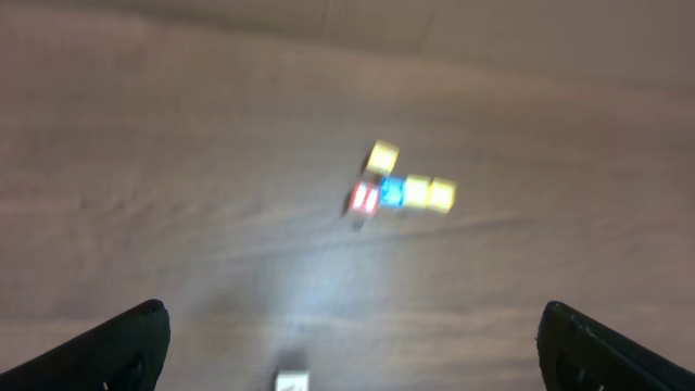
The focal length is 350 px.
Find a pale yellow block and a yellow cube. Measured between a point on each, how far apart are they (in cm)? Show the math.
Pale yellow block: pixel (416, 194), depth ≈ 42.0 cm
Yellow cube: pixel (442, 188), depth ≈ 43.0 cm
Difference in the image plane ≈ 3.5 cm
Depth difference = 43.0 - 42.0 = 1.0 cm
Straight-line distance = √(difference in the image plane² + depth difference²) = √(3.5² + 1.0²) = 3.6 cm
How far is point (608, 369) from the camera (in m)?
0.066
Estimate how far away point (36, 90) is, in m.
0.394
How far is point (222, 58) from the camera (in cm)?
46.0
